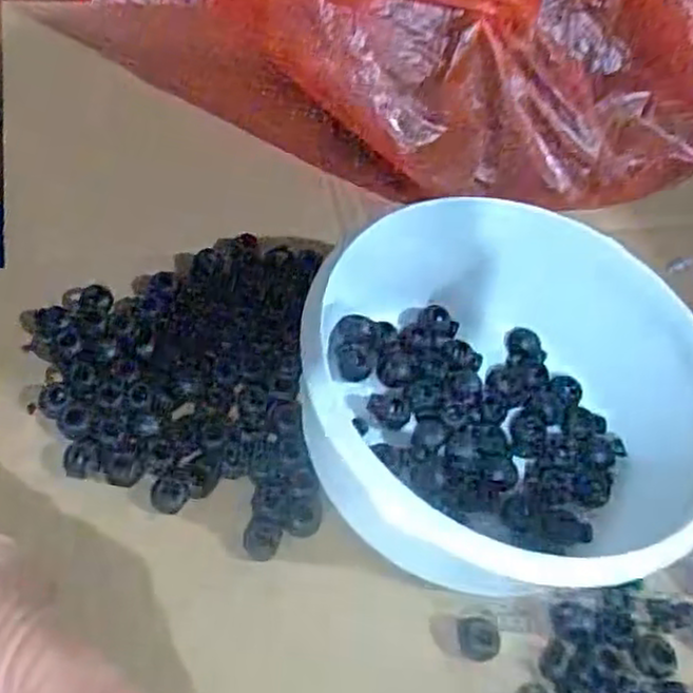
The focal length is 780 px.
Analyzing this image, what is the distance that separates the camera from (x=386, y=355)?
0.38 meters

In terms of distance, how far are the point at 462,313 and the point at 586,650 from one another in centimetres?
15.3

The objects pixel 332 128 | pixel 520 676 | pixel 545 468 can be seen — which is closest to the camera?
pixel 520 676

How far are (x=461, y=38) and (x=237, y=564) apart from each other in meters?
0.28

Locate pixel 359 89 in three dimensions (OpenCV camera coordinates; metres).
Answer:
(0.006, -0.139, 0.417)

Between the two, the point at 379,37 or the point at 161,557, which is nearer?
the point at 161,557

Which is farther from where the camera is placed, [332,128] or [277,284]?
[332,128]

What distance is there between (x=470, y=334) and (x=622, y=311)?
6.9 cm

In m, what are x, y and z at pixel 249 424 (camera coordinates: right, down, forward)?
(-0.044, 0.034, 0.349)

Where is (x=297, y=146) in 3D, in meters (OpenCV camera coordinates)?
(-0.029, -0.117, 0.447)

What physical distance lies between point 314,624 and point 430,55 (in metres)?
0.28

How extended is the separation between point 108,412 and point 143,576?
0.07 meters

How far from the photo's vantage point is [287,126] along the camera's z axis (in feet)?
1.46

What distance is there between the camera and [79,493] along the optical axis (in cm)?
32.1

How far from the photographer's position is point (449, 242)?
37.0 cm

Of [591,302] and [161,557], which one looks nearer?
[161,557]

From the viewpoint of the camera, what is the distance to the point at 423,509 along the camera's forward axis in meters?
0.28

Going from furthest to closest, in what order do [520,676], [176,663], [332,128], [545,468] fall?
[332,128]
[545,468]
[520,676]
[176,663]

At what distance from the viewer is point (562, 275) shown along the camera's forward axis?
37.8cm

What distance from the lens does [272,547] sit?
33.1 centimetres

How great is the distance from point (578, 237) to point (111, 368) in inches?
8.45

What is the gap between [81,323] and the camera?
352mm

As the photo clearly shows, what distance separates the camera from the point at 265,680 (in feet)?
1.01
